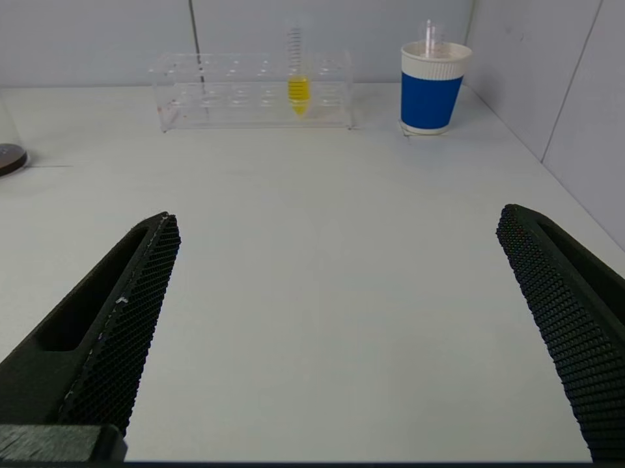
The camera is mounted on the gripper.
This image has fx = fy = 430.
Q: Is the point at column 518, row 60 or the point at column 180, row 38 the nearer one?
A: In the depth comparison of the point at column 518, row 60 and the point at column 180, row 38, the closer one is the point at column 518, row 60.
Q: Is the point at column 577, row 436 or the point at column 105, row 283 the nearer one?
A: In the depth comparison of the point at column 577, row 436 and the point at column 105, row 283, the closer one is the point at column 105, row 283.
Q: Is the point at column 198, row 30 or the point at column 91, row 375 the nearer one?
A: In the depth comparison of the point at column 198, row 30 and the point at column 91, row 375, the closer one is the point at column 91, row 375.
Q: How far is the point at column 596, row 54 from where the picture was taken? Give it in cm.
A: The range from the camera to the point at column 596, row 54 is 36.3 centimetres.
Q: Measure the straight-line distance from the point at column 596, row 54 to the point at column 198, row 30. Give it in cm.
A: The real-world distance between the point at column 596, row 54 and the point at column 198, row 30 is approximately 50.3 centimetres.
